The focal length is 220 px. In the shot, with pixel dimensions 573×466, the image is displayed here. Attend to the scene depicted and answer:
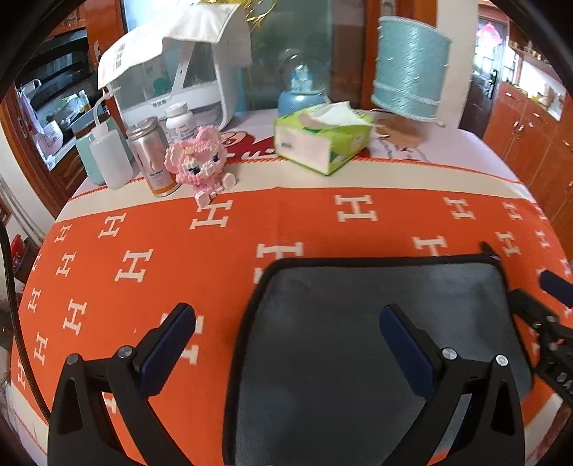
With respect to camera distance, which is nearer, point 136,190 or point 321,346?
point 321,346

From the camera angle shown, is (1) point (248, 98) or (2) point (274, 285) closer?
(2) point (274, 285)

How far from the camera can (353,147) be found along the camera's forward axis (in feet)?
0.958

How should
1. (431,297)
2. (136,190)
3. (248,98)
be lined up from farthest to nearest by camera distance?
(248,98) → (136,190) → (431,297)

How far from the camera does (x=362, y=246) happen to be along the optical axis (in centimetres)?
22.1

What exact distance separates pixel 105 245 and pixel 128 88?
13.43 inches

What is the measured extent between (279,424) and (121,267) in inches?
9.60

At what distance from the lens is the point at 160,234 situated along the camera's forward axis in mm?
245

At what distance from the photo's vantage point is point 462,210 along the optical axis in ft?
0.815

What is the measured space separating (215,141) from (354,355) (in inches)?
10.88

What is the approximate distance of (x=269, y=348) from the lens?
15.9cm

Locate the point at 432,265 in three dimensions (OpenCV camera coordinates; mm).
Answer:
(153, 23, 192)

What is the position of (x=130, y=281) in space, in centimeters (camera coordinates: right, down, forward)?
(-17.8, 4.4, 20.5)

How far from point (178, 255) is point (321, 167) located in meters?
0.213

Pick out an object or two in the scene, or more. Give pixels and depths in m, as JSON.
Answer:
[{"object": "snow globe", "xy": [303, 86], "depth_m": 0.341}, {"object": "white covered appliance", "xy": [172, 68], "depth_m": 0.313}, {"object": "metal can", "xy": [152, 158], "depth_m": 0.242}, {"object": "orange tablecloth", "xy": [143, 233], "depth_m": 0.247}, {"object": "green tissue box", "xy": [322, 140], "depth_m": 0.253}, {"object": "grey towel", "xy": [358, 323], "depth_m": 0.166}]

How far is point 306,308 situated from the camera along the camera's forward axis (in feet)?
0.580

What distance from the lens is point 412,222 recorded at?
23.8cm

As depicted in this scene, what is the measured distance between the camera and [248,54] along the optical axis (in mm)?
366
